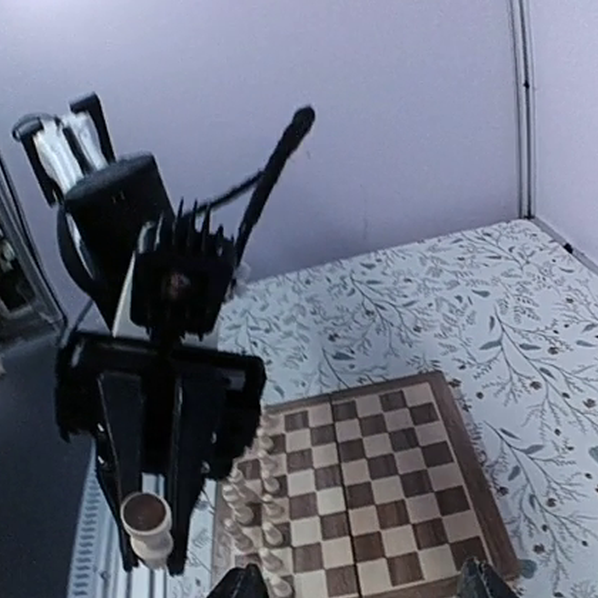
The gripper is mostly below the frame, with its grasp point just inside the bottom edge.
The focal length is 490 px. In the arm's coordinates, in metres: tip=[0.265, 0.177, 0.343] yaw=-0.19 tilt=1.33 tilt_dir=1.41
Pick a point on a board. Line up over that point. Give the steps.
Board: at (385, 497)
Where the gripper would land: below the image
Gap right in the image: about -0.006 m
Gap up in the image: about 0.224 m
Image right, in the arm's axes = (cos(yaw), sin(yaw)) = (cos(-0.19), sin(-0.19)) = (0.982, -0.189)
Image up, in the arm's axes = (-sin(yaw), cos(yaw)) = (0.189, 0.982)
Move = gap right * image right + gap up * image up = -0.006 * (0.982, -0.189) + 0.224 * (0.189, 0.982) = (0.036, 0.221) m
New position = tip + move = (0.265, 0.177) + (0.036, 0.221) = (0.301, 0.398) m
Length of the move = sqrt(0.036^2 + 0.221^2) = 0.224 m
Lined up already (within 0.02 m)? 0.224 >= 0.02, so no
